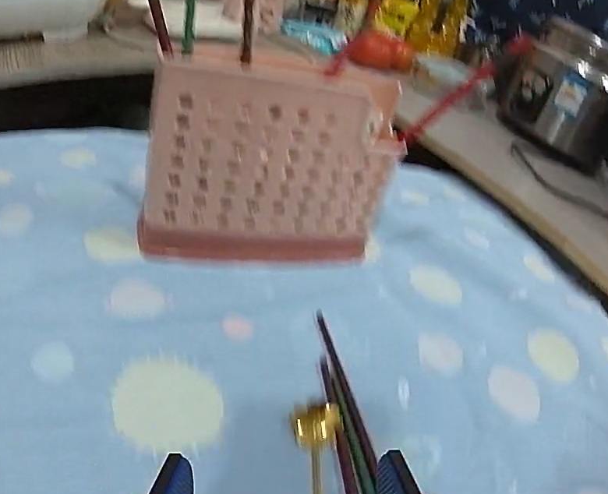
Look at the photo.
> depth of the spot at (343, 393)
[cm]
27.3 cm
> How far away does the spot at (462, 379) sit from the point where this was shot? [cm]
31.2 cm
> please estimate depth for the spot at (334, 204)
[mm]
359 mm
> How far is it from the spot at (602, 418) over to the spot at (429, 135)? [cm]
45.4 cm
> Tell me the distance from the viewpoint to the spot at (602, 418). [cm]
31.8 cm
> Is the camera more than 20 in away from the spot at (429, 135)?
yep
